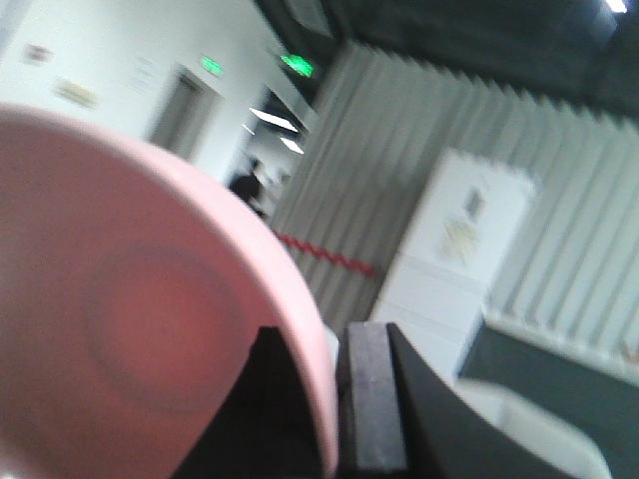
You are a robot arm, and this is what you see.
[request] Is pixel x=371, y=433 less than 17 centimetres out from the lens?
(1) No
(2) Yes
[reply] 2
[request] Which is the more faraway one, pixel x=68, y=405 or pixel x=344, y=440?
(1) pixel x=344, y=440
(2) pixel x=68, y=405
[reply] 2
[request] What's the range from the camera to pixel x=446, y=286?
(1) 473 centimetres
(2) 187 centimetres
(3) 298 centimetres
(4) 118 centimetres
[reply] 3
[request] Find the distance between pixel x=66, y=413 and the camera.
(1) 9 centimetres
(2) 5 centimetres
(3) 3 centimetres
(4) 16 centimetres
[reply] 4
